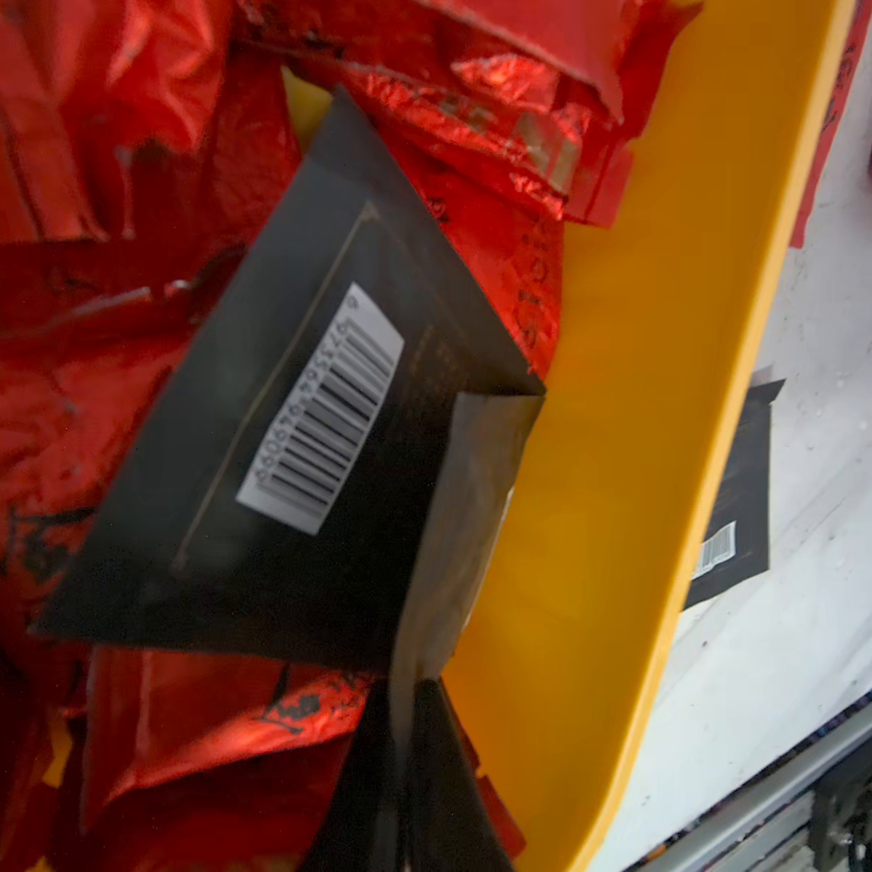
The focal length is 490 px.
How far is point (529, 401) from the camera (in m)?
0.12
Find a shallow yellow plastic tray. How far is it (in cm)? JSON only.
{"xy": [551, 676], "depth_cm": 11.9}
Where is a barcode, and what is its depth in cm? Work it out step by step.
Pixel: (309, 449)
Edge pixels: (273, 518), (382, 312)
Span in pixels = √((382 − 273)² + (518 − 312)²) = 233 px
Physical span ≈ 3.5 cm
Distance from the camera = focal length × physical span / span in pixels = 490 × 3.5 / 233 = 7.4 cm
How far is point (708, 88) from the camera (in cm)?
10.3
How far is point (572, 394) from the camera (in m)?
0.12
